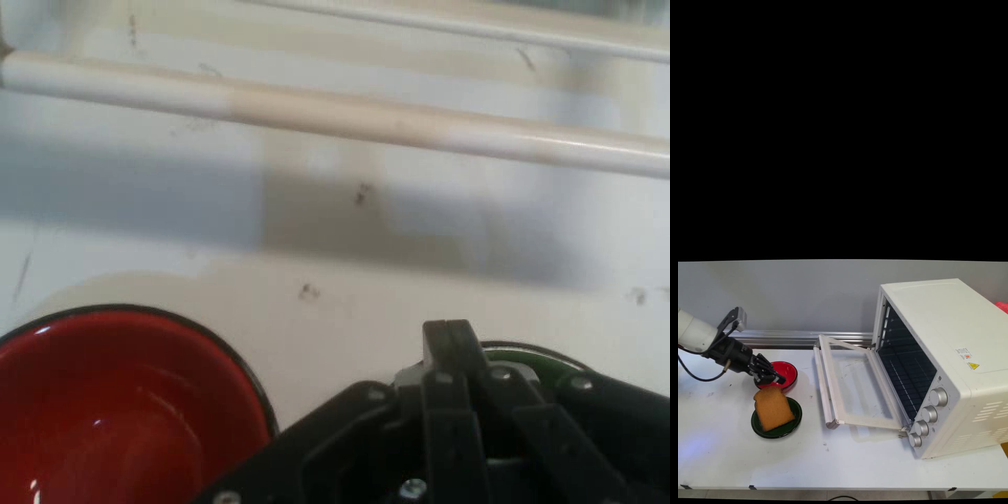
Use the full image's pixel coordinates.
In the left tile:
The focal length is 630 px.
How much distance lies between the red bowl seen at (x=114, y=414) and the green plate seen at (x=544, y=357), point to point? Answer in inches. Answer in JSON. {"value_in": 8.3}
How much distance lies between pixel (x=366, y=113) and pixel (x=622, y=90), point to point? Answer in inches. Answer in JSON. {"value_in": 10.6}
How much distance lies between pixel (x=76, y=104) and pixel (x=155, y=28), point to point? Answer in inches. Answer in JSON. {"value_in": 3.1}
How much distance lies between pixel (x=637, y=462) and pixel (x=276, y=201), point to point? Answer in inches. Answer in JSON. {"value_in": 11.3}
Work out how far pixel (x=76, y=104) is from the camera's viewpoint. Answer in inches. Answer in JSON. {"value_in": 15.8}
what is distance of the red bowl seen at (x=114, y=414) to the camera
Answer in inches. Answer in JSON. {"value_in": 12.4}
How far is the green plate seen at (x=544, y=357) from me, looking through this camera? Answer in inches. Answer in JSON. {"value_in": 11.8}
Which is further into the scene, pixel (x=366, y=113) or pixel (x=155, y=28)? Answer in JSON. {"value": "pixel (x=155, y=28)"}
